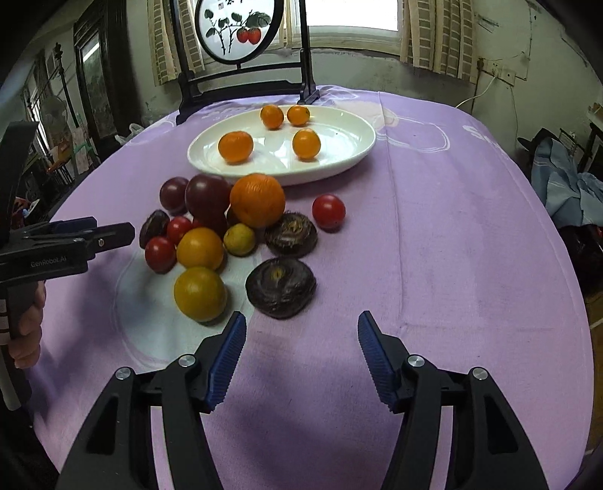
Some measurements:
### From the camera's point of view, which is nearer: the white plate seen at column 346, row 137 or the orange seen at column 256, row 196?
The orange.

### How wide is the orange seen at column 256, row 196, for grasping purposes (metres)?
~0.04 metres.

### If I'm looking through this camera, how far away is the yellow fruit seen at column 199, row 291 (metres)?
~0.13 metres.

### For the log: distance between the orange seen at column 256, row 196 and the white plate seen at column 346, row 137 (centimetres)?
~22 centimetres.

